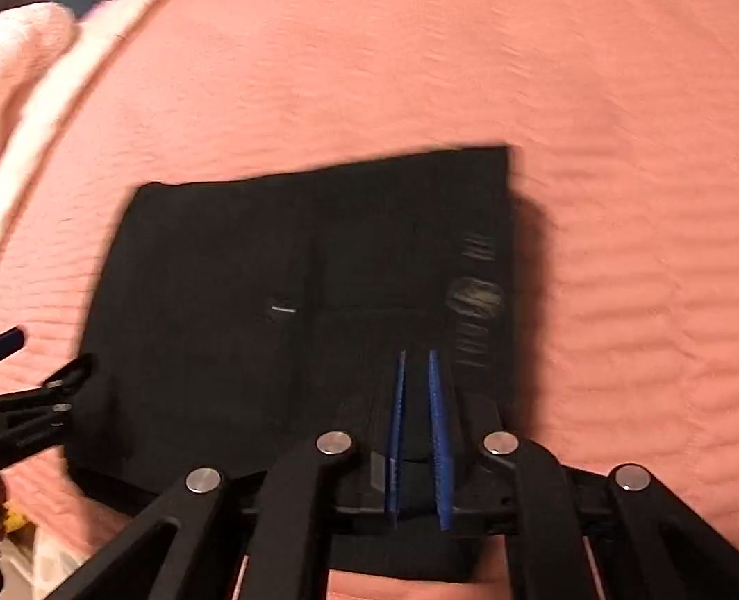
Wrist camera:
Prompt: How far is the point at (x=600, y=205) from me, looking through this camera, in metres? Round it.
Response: Maybe 0.19 metres.

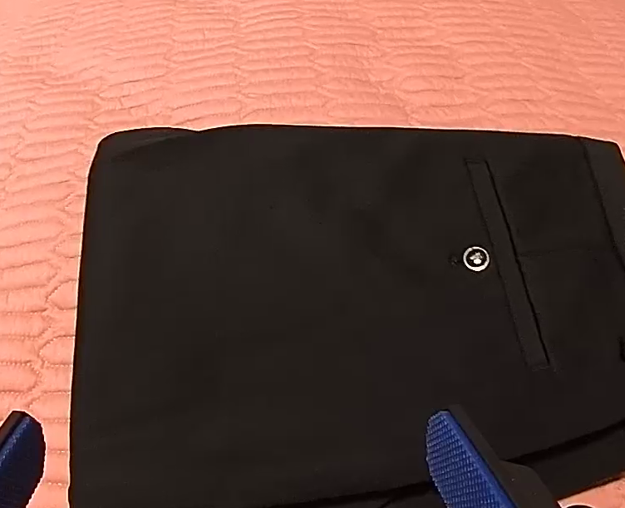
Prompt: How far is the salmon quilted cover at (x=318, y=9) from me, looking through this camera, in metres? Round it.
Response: Maybe 0.52 metres.

